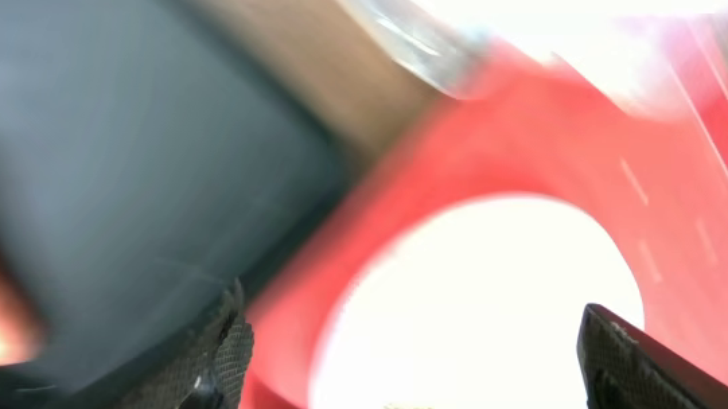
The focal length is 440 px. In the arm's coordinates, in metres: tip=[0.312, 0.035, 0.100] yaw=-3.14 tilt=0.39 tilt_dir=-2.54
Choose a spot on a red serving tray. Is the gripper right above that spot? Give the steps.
Red serving tray: pixel (669, 178)
Going straight down, the gripper lands at: (332, 189)
Offset right in the image ≈ 0.208 m
Offset up in the image ≈ -0.010 m (as if seen from straight overhead; perspective puts the point's pixel above the landing spot)
Image right, in the arm's axes = (cos(yaw), sin(yaw)) = (cos(-3.14), sin(-3.14)) = (-1.000, -0.002)
Image up, in the arm's axes = (-sin(yaw), cos(yaw)) = (0.002, -1.000)
Move = offset right × image right + offset up × image up = 0.208 × (-1.000, -0.002) + (-0.010) × (0.002, -1.000) = (-0.208, 0.010) m
Target = tip + move = (0.312, 0.035) + (-0.208, 0.010) = (0.104, 0.045) m
Distance to move = √((-0.208)² + 0.010²) = 0.208 m
Lined up (within 0.02 m)? 0.208 ≥ 0.02, so no
